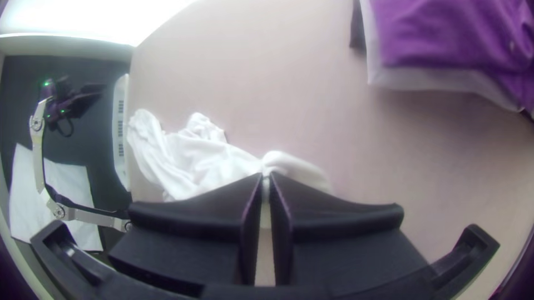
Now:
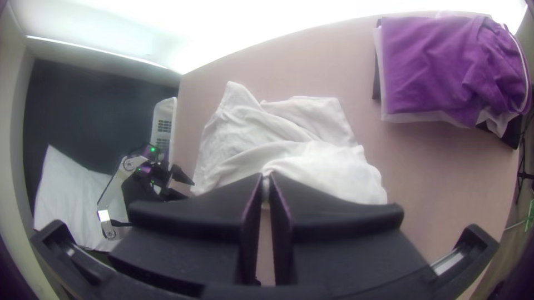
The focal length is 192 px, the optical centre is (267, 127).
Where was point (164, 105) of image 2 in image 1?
[121, 84]
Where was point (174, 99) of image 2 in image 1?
[127, 77]
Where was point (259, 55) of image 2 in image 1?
[198, 10]
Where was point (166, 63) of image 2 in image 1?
[123, 39]
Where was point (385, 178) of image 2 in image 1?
[371, 185]
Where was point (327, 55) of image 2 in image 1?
out of view
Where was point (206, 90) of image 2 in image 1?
[149, 62]
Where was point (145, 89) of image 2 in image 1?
[110, 69]
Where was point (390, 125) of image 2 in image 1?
[383, 94]
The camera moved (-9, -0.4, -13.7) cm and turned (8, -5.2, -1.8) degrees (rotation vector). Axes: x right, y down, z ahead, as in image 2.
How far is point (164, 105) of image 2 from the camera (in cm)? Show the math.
In image 1: (121, 84)
Lens distortion: too large to triangulate
Estimated depth ~ 101.2 cm
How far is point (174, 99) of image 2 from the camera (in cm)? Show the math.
In image 1: (127, 77)
Lens distortion: too large to triangulate
Estimated depth ~ 88.1 cm
